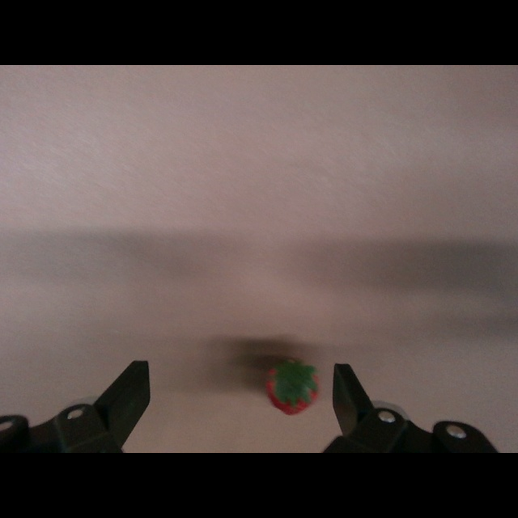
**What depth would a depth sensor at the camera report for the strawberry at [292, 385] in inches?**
7.0 inches

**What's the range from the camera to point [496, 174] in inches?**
7.2 inches

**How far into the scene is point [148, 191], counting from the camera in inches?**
7.2 inches

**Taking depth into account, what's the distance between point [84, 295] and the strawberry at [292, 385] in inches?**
5.4 inches

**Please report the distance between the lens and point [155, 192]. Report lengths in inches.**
7.2 inches

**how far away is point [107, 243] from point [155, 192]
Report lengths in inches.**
1.7 inches

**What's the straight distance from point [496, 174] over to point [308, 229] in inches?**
4.5 inches

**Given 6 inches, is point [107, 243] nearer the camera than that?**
no

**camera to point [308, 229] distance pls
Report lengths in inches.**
7.4 inches

